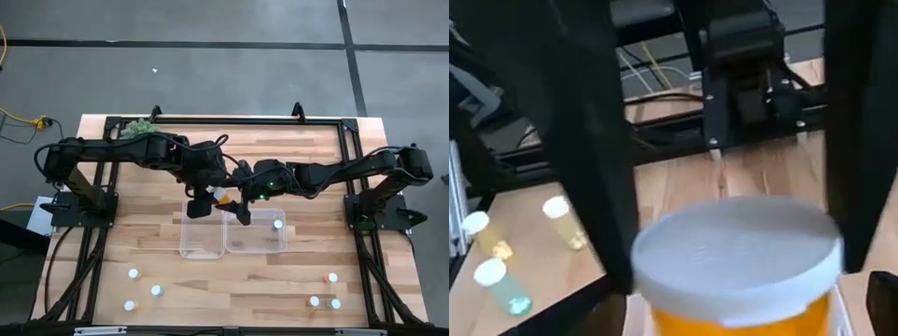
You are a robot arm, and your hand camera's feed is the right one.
How far is the orange medicine bottle at (734, 334) displaced sideways from the gripper fingers, in centimetres?
Answer:
left 0.6 centimetres
